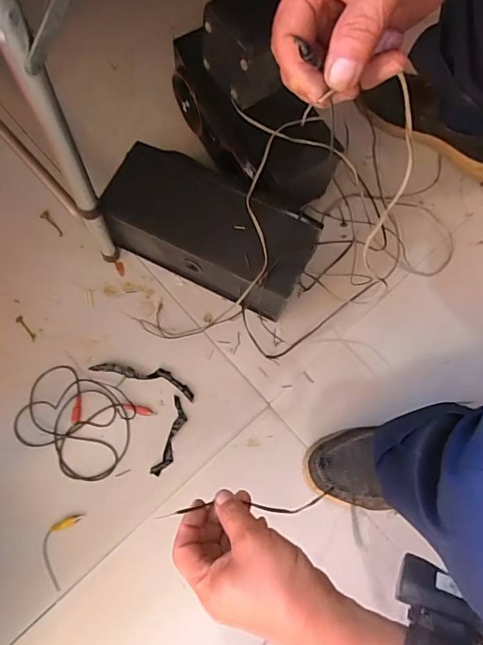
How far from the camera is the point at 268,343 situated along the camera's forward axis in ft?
2.138

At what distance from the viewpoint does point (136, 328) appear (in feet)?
2.094

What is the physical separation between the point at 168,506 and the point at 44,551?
0.166 meters

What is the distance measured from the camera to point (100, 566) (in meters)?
0.569

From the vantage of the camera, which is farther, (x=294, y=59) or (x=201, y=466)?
(x=201, y=466)

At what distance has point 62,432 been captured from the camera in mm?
599

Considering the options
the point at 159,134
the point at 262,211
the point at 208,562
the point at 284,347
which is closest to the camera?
the point at 208,562

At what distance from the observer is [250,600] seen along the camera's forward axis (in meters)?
0.318

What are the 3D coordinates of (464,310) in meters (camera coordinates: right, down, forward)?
(0.340, -0.019, 0.703)

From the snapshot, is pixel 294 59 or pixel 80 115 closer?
pixel 294 59

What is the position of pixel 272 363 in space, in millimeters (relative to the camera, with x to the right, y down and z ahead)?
(43, 59, 648)

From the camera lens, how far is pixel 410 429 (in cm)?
45.9

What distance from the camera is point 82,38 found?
0.709 metres

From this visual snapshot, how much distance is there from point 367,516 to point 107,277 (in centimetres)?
49.5

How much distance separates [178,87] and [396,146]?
0.360m

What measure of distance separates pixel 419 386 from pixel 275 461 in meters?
0.229

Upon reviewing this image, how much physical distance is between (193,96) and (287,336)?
41.9 centimetres

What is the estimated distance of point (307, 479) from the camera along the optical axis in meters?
0.603

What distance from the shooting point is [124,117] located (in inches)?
32.81

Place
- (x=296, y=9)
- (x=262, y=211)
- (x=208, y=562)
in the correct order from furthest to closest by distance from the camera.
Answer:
1. (x=262, y=211)
2. (x=208, y=562)
3. (x=296, y=9)

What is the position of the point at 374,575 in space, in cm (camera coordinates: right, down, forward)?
(16.5, 31.7, 58.3)

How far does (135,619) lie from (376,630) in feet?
1.268

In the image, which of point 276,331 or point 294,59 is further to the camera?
point 276,331
